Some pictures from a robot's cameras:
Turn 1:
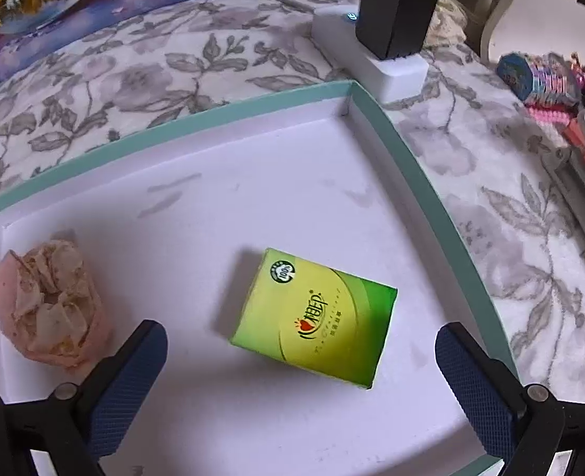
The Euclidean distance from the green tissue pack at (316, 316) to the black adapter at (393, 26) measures 190 mm.
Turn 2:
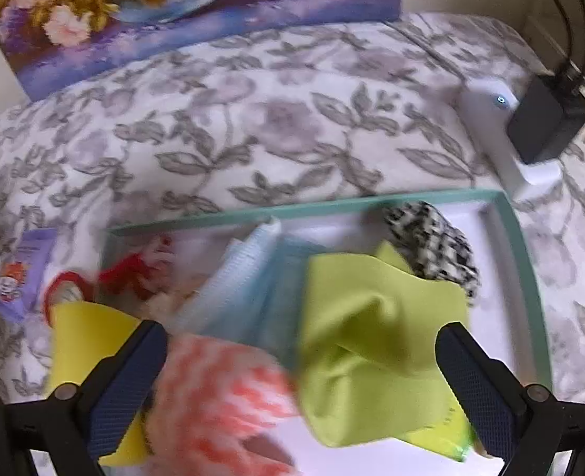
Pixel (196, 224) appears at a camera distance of 221 mm.
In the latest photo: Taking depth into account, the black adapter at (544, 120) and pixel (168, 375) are 274 mm apart.
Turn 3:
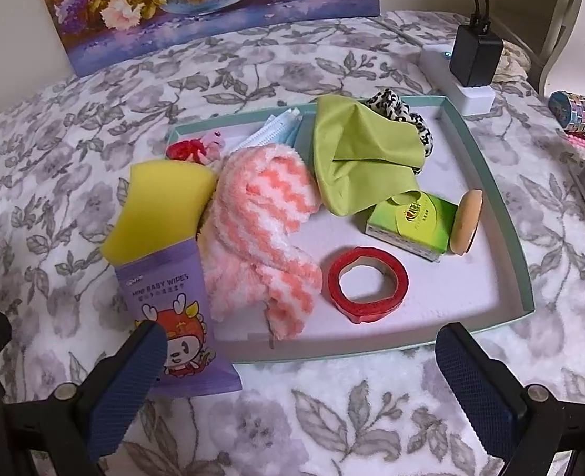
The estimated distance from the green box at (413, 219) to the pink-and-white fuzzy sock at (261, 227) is 118 mm.
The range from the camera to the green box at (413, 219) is 234 mm.
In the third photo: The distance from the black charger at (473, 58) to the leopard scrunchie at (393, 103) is 127 mm.
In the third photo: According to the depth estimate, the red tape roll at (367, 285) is 241 mm from the camera.
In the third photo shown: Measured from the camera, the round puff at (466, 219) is 208 mm away.
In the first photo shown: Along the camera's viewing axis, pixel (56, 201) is 189 mm out.
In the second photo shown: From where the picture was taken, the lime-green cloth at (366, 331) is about 138 mm away.
